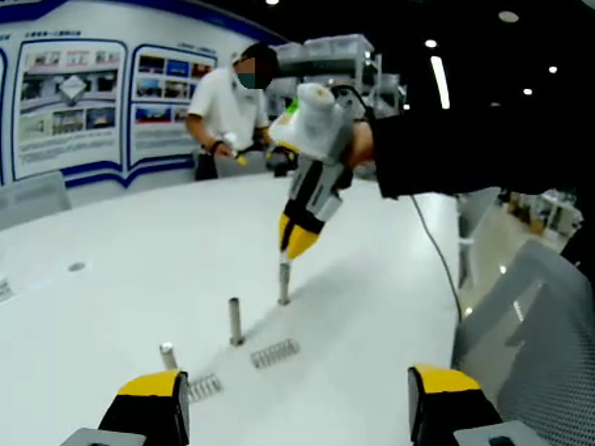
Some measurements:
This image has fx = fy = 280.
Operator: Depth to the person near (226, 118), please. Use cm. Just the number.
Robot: 140.6
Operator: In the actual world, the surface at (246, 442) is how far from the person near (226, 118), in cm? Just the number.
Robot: 148.8
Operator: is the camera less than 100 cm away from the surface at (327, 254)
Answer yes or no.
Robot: yes
